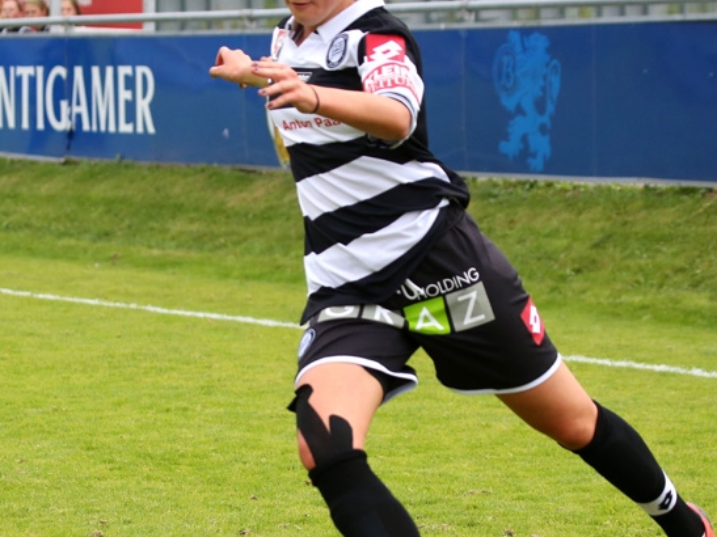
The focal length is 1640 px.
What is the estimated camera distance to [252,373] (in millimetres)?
8900

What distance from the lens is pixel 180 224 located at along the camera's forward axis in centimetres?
1519

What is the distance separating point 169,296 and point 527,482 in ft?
20.3

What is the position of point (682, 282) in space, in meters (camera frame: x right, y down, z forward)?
(2.28, 0.10, 11.69)

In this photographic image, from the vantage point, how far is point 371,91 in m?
4.02

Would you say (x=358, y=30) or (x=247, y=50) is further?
(x=247, y=50)

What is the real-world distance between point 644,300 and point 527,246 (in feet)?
5.17

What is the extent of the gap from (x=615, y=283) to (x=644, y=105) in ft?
5.50

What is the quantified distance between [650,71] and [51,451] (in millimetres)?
7290

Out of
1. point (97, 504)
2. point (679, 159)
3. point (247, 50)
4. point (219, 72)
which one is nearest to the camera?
point (219, 72)

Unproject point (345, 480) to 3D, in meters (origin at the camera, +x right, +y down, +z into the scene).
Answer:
(-0.03, 0.50, 3.89)

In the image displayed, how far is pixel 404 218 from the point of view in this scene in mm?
4198

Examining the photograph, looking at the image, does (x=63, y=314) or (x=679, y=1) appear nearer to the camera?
(x=63, y=314)

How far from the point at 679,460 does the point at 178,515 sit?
221 centimetres

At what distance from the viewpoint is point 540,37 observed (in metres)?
13.6

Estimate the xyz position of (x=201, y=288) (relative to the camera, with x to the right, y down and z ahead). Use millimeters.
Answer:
(-1220, 157, 12678)

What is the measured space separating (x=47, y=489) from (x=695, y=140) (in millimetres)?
7644

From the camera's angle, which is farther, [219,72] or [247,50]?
[247,50]

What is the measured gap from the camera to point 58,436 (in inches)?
281

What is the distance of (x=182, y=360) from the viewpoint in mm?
9298

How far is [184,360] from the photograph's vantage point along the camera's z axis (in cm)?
930

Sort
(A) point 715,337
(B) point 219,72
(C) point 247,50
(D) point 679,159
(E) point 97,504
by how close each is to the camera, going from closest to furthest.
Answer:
(B) point 219,72 → (E) point 97,504 → (A) point 715,337 → (D) point 679,159 → (C) point 247,50

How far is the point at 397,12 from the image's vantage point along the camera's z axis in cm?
1446
